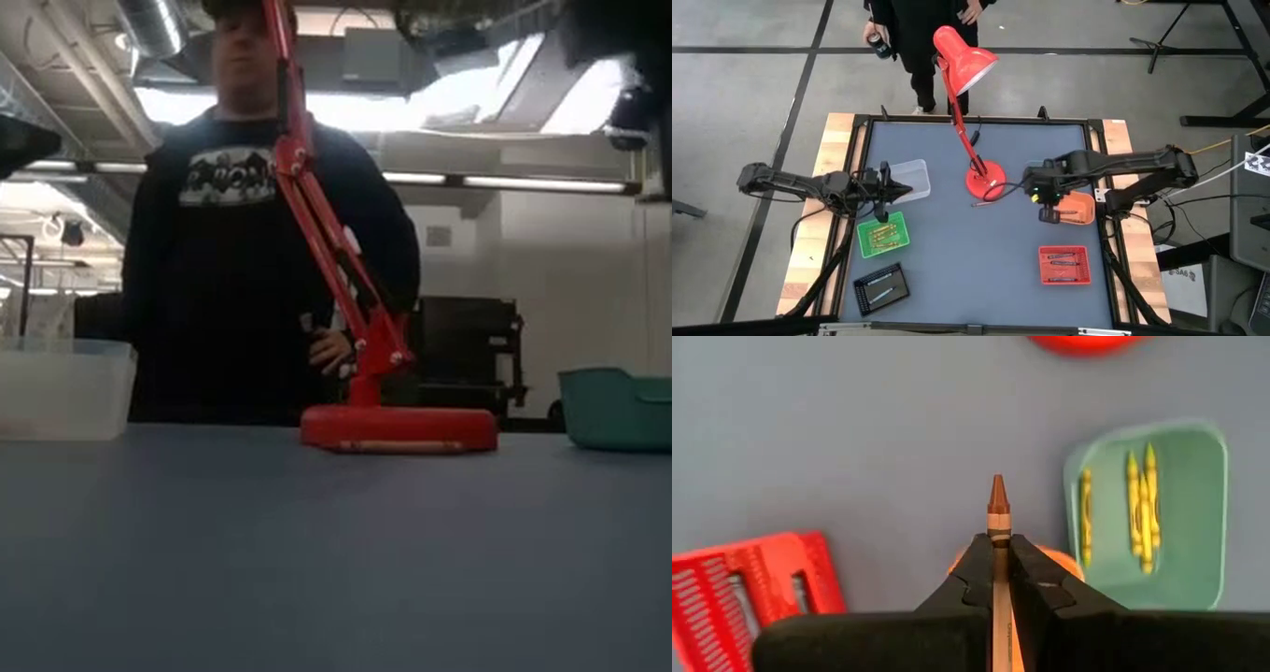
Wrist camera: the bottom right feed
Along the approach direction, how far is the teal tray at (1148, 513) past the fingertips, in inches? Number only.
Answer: 5.9
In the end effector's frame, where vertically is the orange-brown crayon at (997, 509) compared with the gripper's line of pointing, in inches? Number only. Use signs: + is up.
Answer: 0.7
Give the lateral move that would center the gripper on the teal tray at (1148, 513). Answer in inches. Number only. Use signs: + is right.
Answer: 5.7
